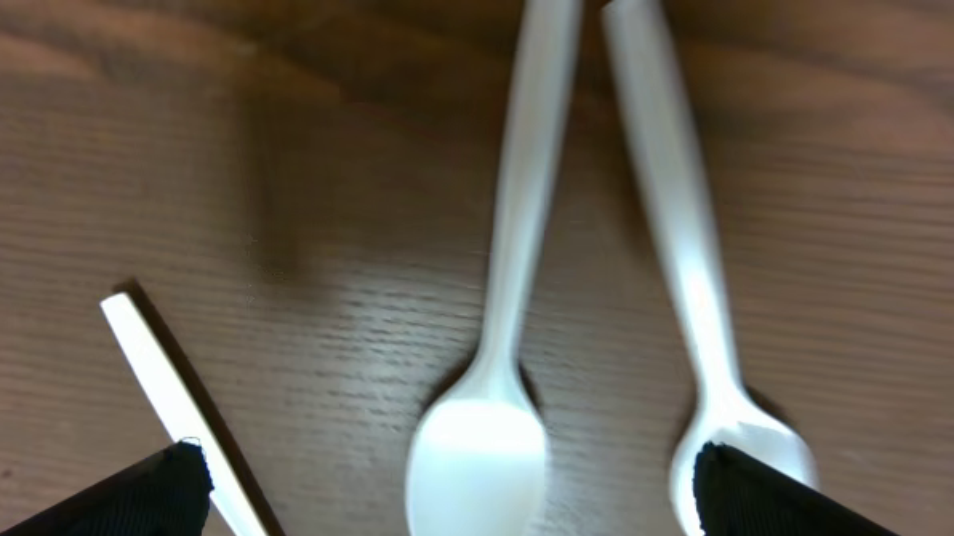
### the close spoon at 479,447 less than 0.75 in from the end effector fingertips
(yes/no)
no

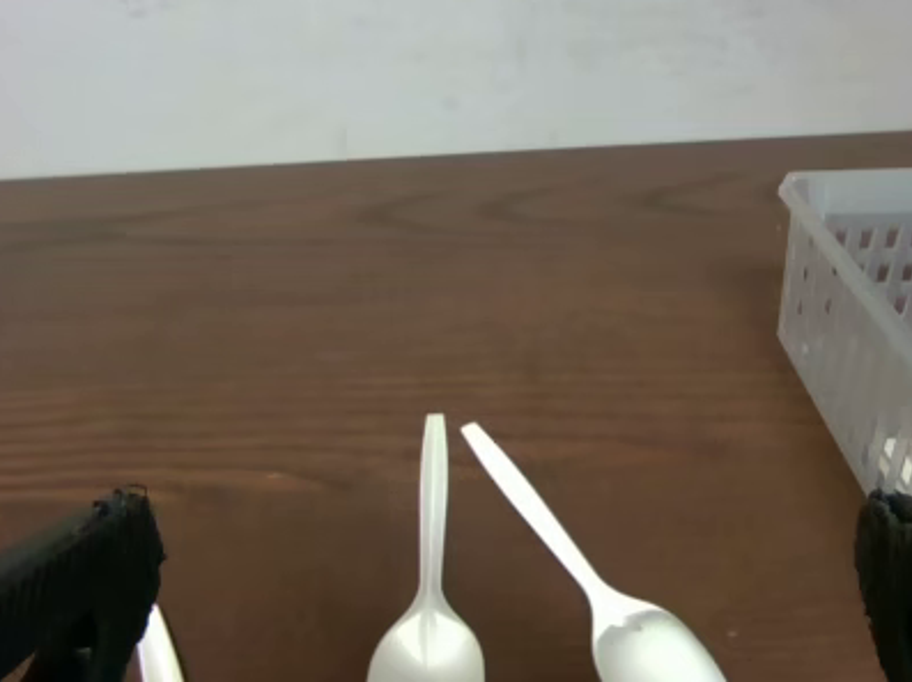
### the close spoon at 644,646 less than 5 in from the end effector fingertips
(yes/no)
no

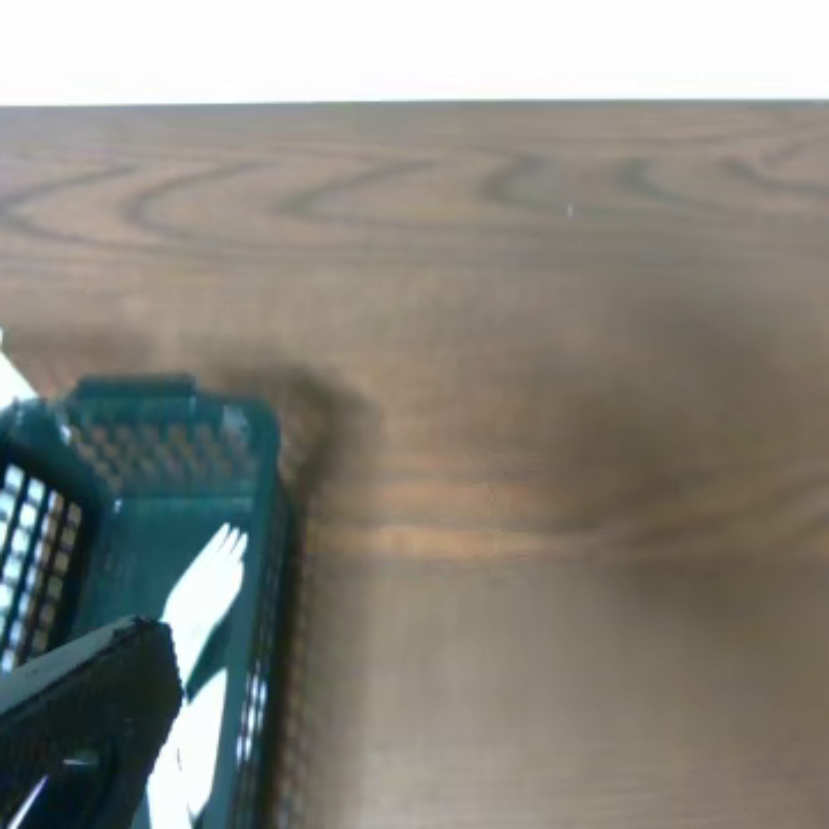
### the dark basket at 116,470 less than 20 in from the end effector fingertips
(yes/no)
yes

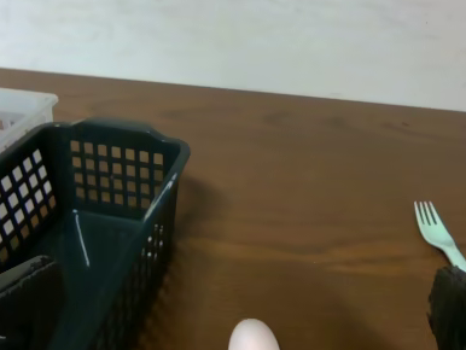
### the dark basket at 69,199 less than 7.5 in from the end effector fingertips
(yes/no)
no

